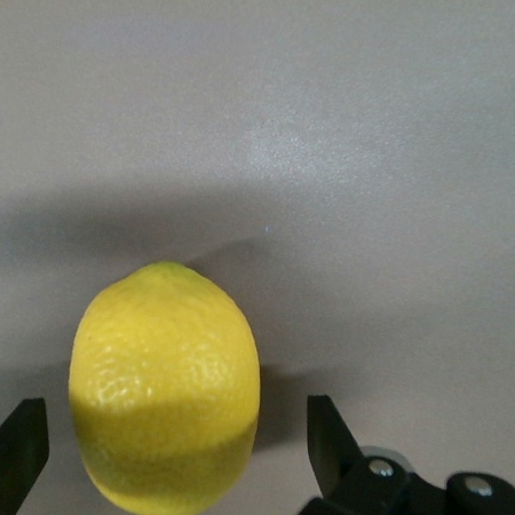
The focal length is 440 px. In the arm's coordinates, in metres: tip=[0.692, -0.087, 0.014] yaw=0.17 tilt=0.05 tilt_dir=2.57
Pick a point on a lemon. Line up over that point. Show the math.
Lemon: pixel (164, 378)
Where the gripper would land: (178, 403)
Gap right in the picture: about 0.000 m
Gap up in the picture: about 0.025 m
Picture right, in the arm's axes = (cos(yaw), sin(yaw)) = (cos(0.17), sin(0.17)) = (0.986, 0.169)
Picture up, in the arm's axes = (-sin(yaw), cos(yaw)) = (-0.169, 0.986)
Move = gap right * picture right + gap up * picture up = 0.000 * (0.986, 0.169) + 0.025 * (-0.169, 0.986) = (-0.004, 0.025) m
Goal = tip + move = (0.692, -0.087) + (-0.004, 0.025) = (0.688, -0.062) m
Length of the move = sqrt((-0.004)^2 + 0.025^2) = 0.025 m
Already lined up (within 0.02 m)? 0.025 >= 0.02, so no
